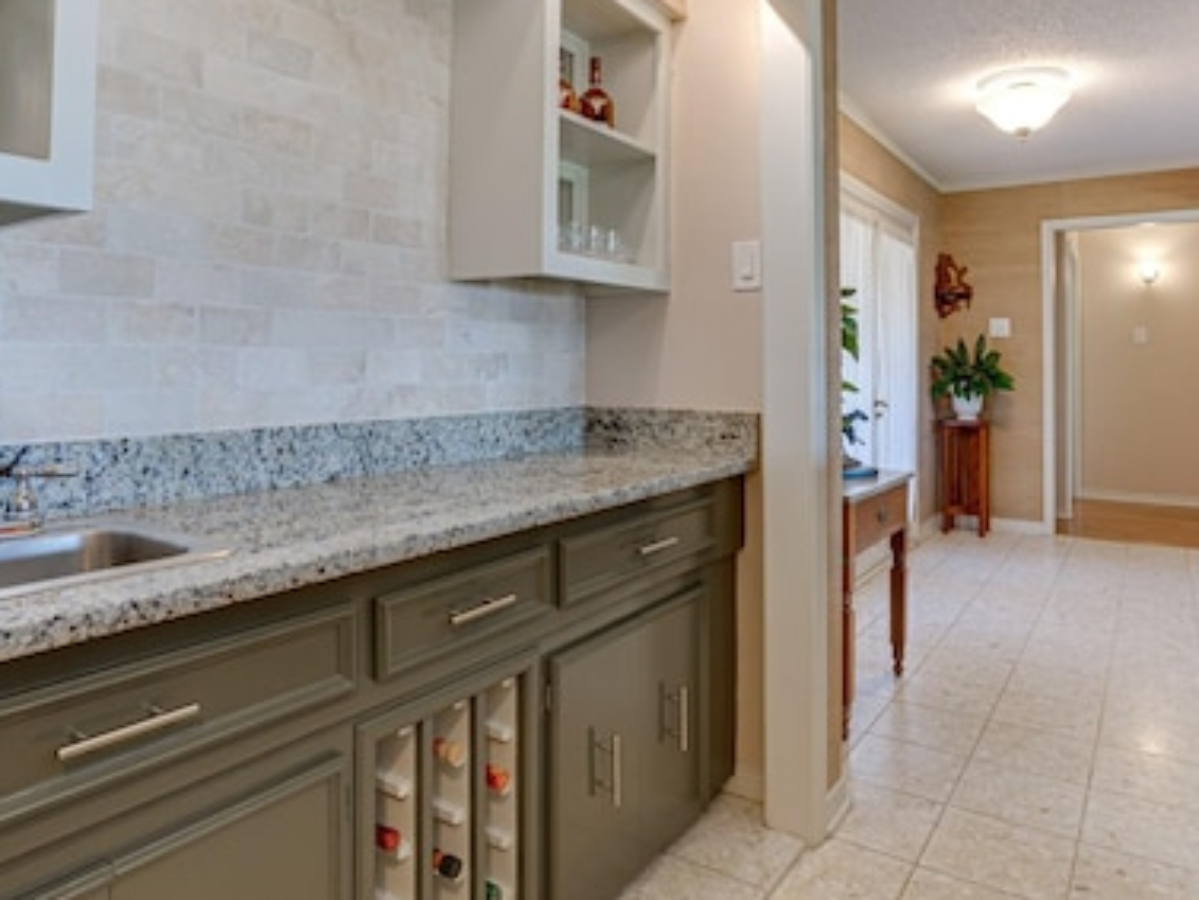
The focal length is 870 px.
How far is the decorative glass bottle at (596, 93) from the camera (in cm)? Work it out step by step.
Opposite edges: (597, 56), (597, 123)
True span ≈ 18.0 cm
Apparent span = 123 - 56 = 67 px
Distance = focal length * true span / apparent span = 870 * 18.0 / 67 = 233.7 cm
